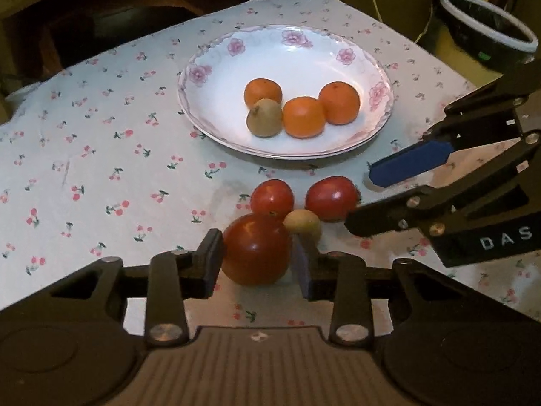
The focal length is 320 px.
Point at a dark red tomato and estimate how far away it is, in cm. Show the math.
Position in the image: (256, 240)
Edges: (255, 285), (257, 213)
Apparent size = sqrt((257 - 255)**2 + (285 - 213)**2) = 72 px
Physical size ~ 3.8 cm
Depth = focal length * physical size / apparent size = 320 * 3.8 / 72 = 16.9 cm
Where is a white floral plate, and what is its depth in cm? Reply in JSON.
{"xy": [301, 58], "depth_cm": 31.0}
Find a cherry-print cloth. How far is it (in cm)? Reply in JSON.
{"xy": [101, 165], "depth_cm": 23.6}
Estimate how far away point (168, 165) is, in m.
0.239
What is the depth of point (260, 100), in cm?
23.5
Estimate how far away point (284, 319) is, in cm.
16.8
